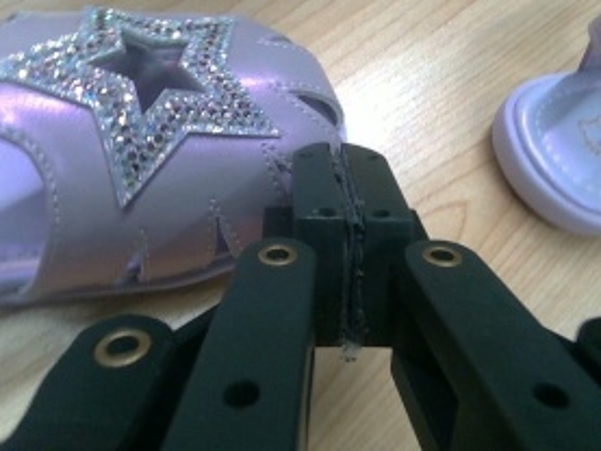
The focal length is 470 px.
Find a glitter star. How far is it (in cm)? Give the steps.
Location: (139, 66)
Endpoints: (91, 12), (162, 163)
Size in the image = sqrt((162 - 91)^2 + (163 - 12)^2) = 167 px
Real size: about 3.4 cm
Distance from the camera = focal length * real size / size in the image = 470 * 3.4 / 167 = 9.6 cm
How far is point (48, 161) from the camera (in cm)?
9.0
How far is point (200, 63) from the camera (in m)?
0.09
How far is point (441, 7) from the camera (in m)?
0.18
